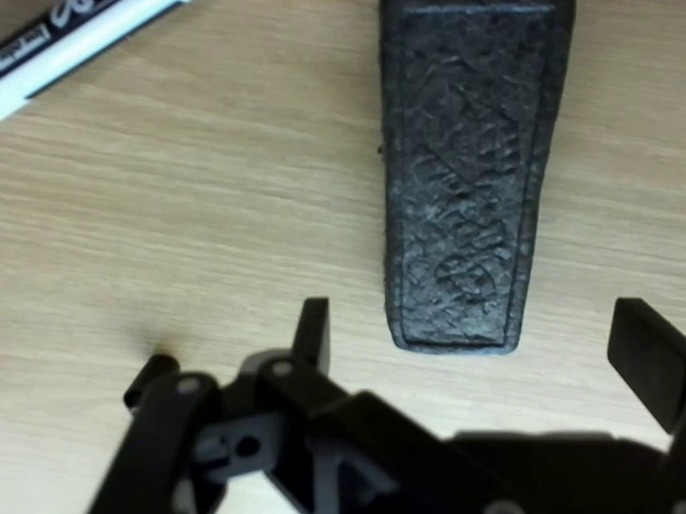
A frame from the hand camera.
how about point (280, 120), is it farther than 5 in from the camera Yep
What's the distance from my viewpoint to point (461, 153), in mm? About 143 mm
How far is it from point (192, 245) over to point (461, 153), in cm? About 12 cm
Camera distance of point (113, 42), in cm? About 16 cm
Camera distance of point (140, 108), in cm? About 18 cm
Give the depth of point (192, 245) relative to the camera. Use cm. About 21 cm
